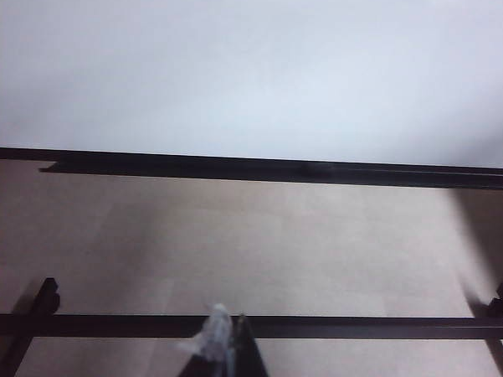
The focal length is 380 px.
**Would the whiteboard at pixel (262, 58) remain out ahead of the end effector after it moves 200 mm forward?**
Yep

